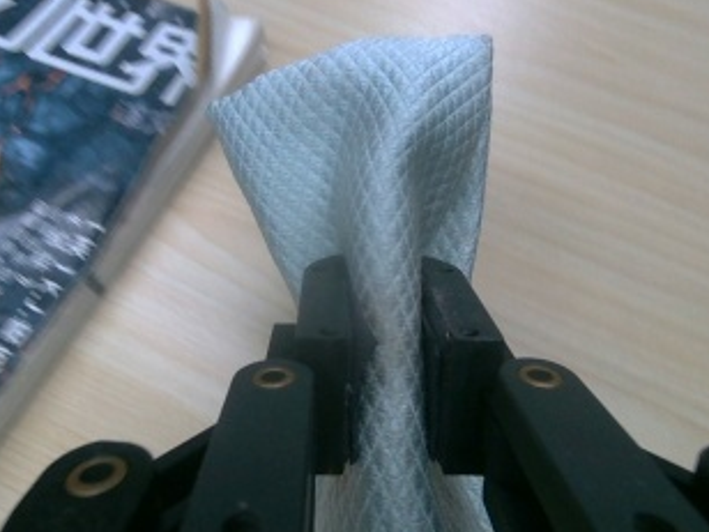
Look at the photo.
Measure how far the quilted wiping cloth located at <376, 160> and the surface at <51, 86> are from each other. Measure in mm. 176 mm.
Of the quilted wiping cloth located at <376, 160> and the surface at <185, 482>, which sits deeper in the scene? The quilted wiping cloth located at <376, 160>.
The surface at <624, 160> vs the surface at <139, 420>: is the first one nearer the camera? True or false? False.
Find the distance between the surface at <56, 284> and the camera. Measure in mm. 160 mm.
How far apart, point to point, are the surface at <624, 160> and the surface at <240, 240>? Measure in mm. 169 mm.
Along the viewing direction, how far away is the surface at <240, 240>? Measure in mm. 186 mm.
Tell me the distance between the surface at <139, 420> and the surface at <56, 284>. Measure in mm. 52 mm.
